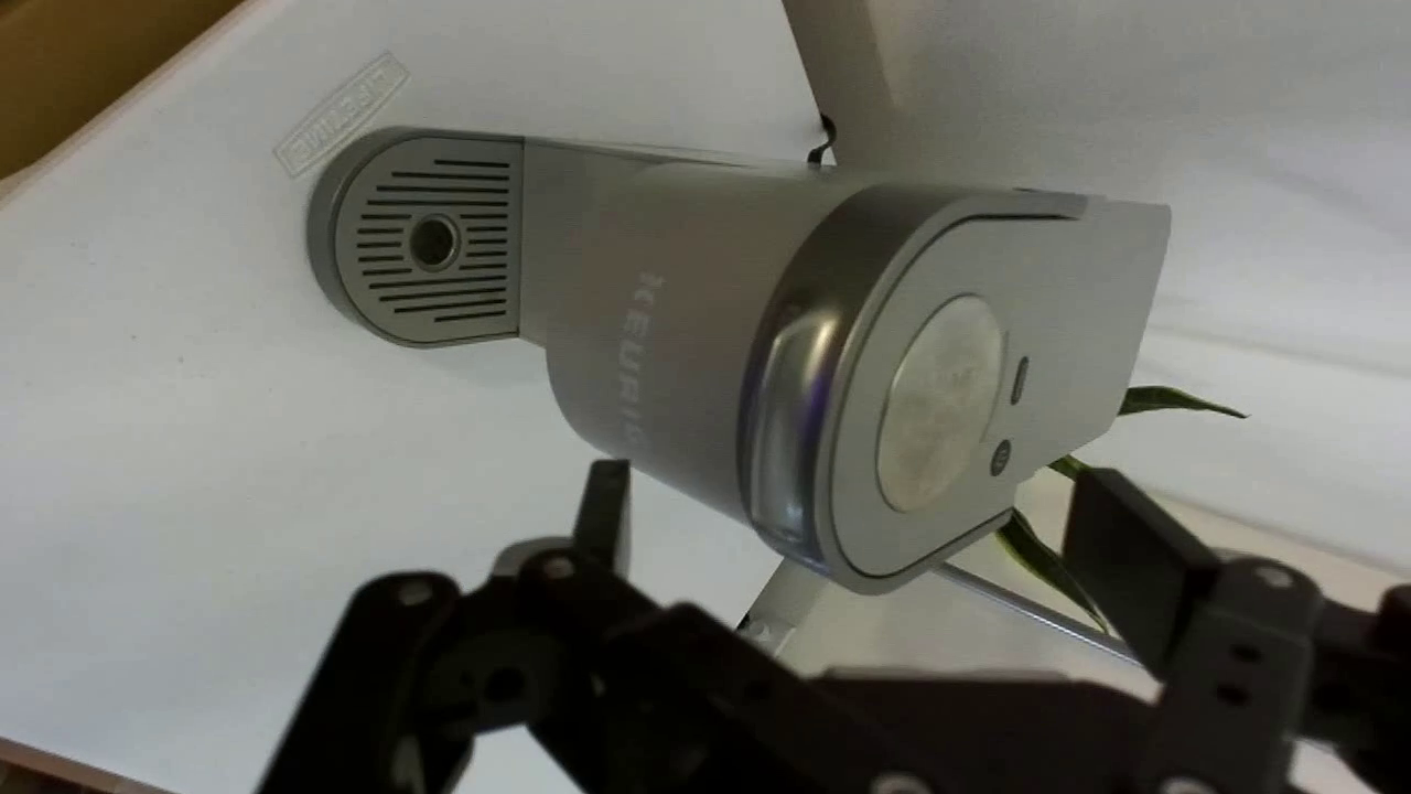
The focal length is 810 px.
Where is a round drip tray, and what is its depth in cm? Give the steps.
Location: (430, 237)
Edges: (411, 345), (417, 131)
Size in the image = √((417 − 411)² + (345 − 131)²) = 214 px
True size ≈ 10.8 cm
Depth = focal length × true size ÷ size in the image = 810 × 10.8 ÷ 214 = 40.9 cm
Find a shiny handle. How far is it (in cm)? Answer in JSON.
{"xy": [799, 419], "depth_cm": 19.3}
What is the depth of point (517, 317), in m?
0.466
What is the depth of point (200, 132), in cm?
35.7
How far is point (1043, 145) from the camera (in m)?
0.795
